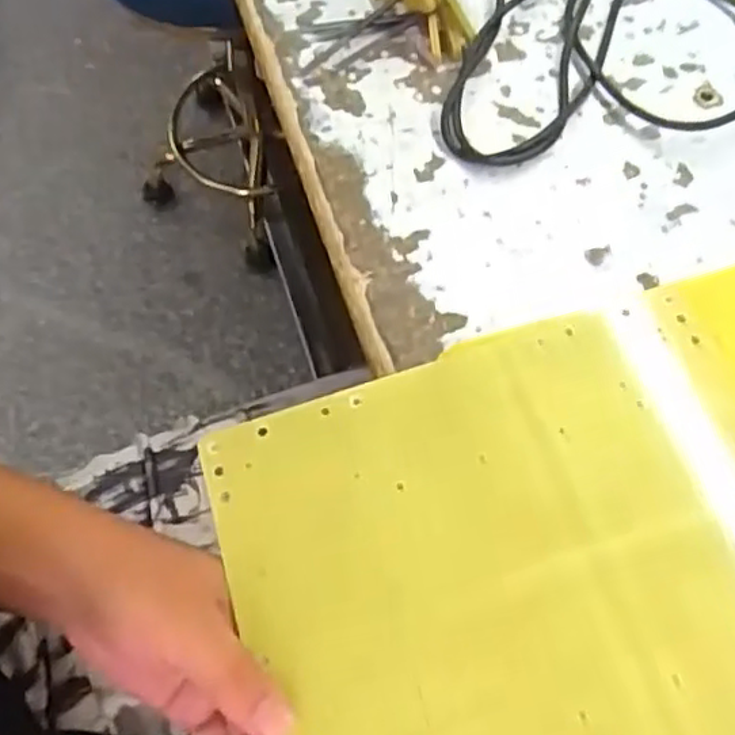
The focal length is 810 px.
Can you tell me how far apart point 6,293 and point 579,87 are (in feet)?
3.609

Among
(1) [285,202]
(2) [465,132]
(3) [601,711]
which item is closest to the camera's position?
(3) [601,711]

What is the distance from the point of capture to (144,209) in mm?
1335

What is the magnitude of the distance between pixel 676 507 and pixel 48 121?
4.468 ft

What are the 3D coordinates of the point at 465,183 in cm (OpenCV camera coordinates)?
(5.5, -10.5, 44.7)

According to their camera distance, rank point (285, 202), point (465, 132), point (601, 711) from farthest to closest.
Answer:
1. point (285, 202)
2. point (465, 132)
3. point (601, 711)

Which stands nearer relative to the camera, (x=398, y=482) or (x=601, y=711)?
(x=601, y=711)

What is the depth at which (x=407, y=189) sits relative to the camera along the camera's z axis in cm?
44.3

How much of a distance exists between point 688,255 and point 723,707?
0.205m

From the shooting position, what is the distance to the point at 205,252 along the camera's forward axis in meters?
1.326

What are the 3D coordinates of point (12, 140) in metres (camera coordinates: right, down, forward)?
(-0.652, -0.417, 1.402)

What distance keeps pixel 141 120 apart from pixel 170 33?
20.8 cm

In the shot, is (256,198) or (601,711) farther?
(256,198)

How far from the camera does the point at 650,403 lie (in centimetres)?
38.5

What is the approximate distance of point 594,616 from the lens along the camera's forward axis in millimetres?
353

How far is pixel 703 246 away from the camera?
42.7cm

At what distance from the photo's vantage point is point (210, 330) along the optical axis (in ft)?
3.999

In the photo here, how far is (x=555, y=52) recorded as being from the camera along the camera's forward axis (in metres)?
0.486

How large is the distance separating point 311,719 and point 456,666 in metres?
0.060

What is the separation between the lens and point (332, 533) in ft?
1.220

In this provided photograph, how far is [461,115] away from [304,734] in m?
0.320

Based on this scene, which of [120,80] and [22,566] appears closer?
[22,566]

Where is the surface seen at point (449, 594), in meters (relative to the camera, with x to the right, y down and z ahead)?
(0.033, 0.090, 0.362)
